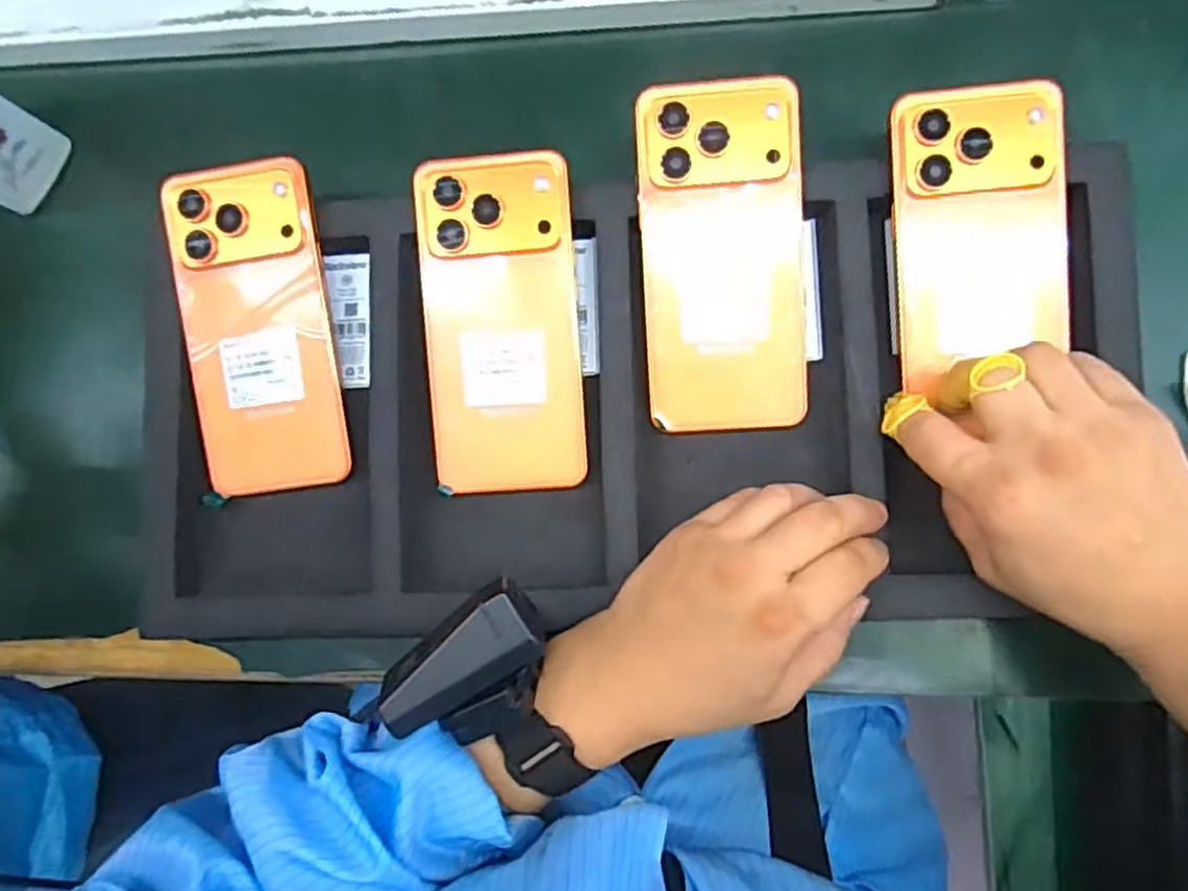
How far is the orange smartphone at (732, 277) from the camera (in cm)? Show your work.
Opposite edges: (716, 81), (729, 432)
True size parallel to the image plane ≈ 16.8 cm
Size in the image = √((729 − 716)² + (432 − 81)²) = 351 px
Focal length ≈ 750 px
Depth = focal length × true size / size in the image = 750 × 16.8 / 351 = 35.9 cm
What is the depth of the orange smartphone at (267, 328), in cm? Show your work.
Opposite edges: (226, 166), (285, 492)
True size parallel to the image plane ≈ 16.7 cm
Size in the image = √((285 − 226)² + (492 − 166)²) = 331 px
Depth = focal length × true size / size in the image = 750 × 16.7 / 331 = 37.8 cm
